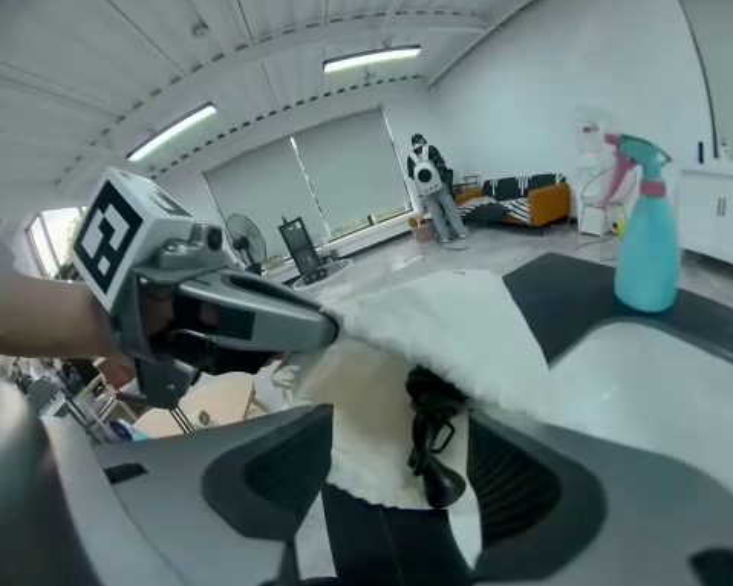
Q: I'd like the distance from the camera to the spot at pixel (398, 205).
A) 2.9 m
B) 4.4 m
A: B
Q: What distance is there between the spot at pixel (398, 205) and the spot at pixel (429, 218)?
A) 1.2 m
B) 0.7 m
A: A
Q: which one closer to camera, the spot at pixel (596, 404) or the spot at pixel (444, 113)?
A) the spot at pixel (596, 404)
B) the spot at pixel (444, 113)
A: A
Q: Determine whether the spot at pixel (429, 218) or the spot at pixel (438, 253) is closer to the camera.
A) the spot at pixel (429, 218)
B) the spot at pixel (438, 253)
A: B
Q: please estimate depth for the spot at pixel (263, 219)
A) 4.1 m
B) 2.8 m
A: A
Q: In three-dimensional space, how far apart are the spot at pixel (596, 404) and the spot at pixel (438, 253)?
A) 2.9 m
B) 2.0 m
C) 1.4 m
A: A
Q: Estimate the distance that separates the spot at pixel (263, 219) and the spot at pixel (316, 210).
A) 1.0 m
B) 1.5 m
A: A
